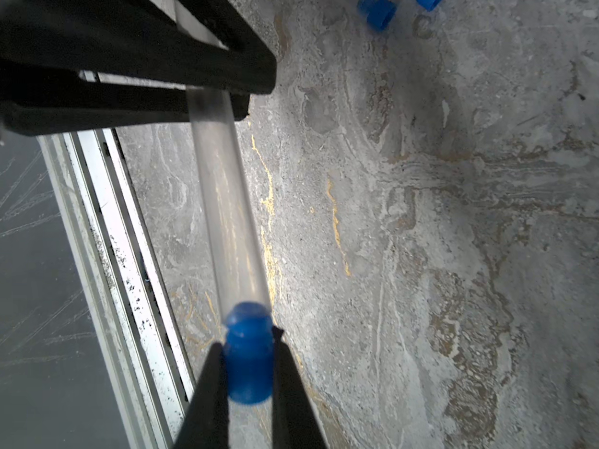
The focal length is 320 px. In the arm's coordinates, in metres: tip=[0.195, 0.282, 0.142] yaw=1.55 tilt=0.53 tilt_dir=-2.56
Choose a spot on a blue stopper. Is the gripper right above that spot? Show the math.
Blue stopper: at (249, 365)
Where the gripper would land: (260, 365)
Error right in the picture ≈ 0.001 m
Error up in the picture ≈ 0.007 m
Picture right, in the arm's axes = (cos(yaw), sin(yaw)) = (cos(1.55), sin(1.55)) = (0.021, 1.000)
Picture up, in the arm's axes = (-sin(yaw), cos(yaw)) = (-1.000, 0.021)
Move = error right * picture right + error up * picture up = 0.001 * (0.021, 1.000) + 0.007 * (-1.000, 0.021) = (-0.007, 0.001) m
Target = tip + move = (0.195, 0.282) + (-0.007, 0.001) = (0.188, 0.283) m
Length of the move = sqrt((-0.007)^2 + 0.001^2) = 0.007 m
Lined up (within 0.02 m)? 0.007 < 0.02, so yes
